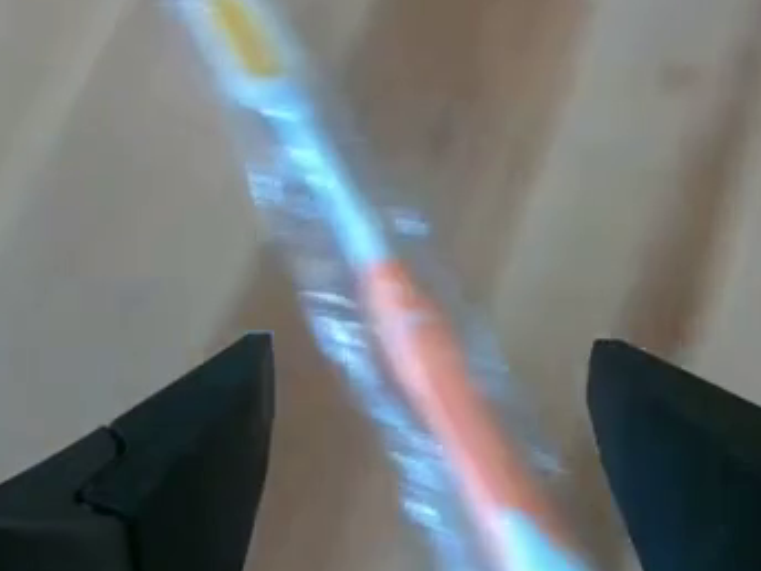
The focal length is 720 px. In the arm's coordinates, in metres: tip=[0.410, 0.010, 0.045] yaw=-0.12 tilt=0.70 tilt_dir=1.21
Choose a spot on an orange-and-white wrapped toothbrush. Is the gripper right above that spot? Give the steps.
Orange-and-white wrapped toothbrush: pixel (386, 361)
Where the gripper would land: (397, 402)
Offset right in the picture ≈ -0.002 m
Offset up in the picture ≈ 0.007 m
Picture right, in the arm's axes = (cos(yaw), sin(yaw)) = (cos(-0.12), sin(-0.12)) = (0.993, -0.120)
Picture up, in the arm's axes = (-sin(yaw), cos(yaw)) = (0.120, 0.993)
Move = offset right · picture right + offset up · picture up = -0.002 · (0.993, -0.120) + 0.007 · (0.120, 0.993) = (-0.001, 0.007) m
Target = tip + move = (0.410, 0.010) + (-0.001, 0.007) = (0.409, 0.017) m
Length of the move = √((-0.001)² + 0.007²) = 0.007 m
Lined up (within 0.02 m)? 0.007 < 0.02, so yes
